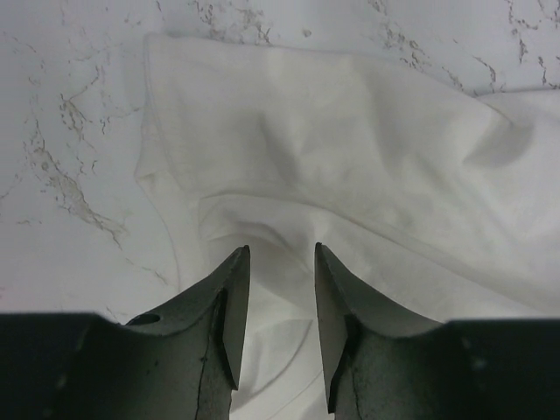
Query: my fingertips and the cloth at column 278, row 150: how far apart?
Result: 4.9 centimeters.
